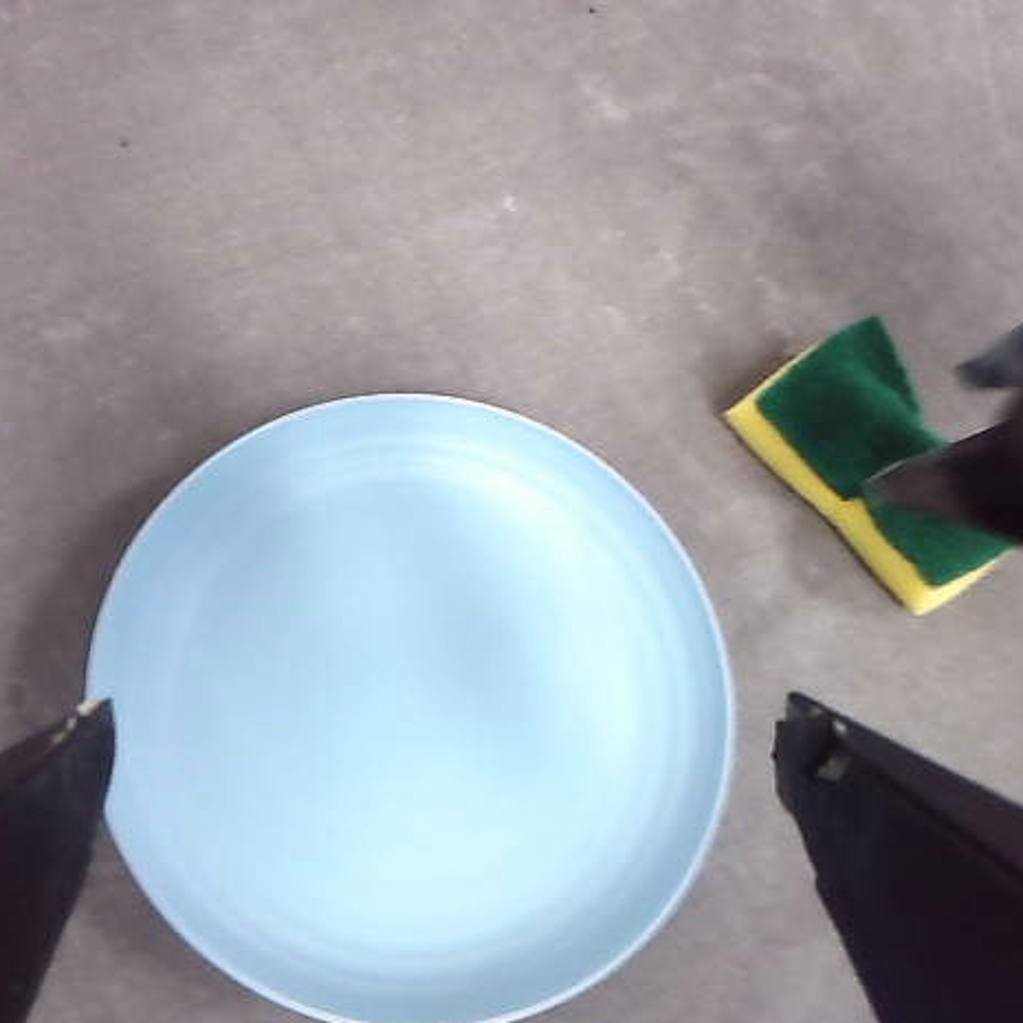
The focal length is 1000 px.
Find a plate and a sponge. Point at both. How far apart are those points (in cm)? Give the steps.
Plate: pixel (410, 654), depth ≈ 33.9 cm
Sponge: pixel (830, 419), depth ≈ 37.0 cm
Gap across the image ≈ 17.5 cm
Depth gap = 37.0 − 33.9 = 3.1 cm
Total distance = √(gap across the image² + depth gap²) = √(17.5² + 3.1²) = 17.8 cm
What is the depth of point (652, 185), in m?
0.443
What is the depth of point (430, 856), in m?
0.316
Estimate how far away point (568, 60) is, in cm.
46.3
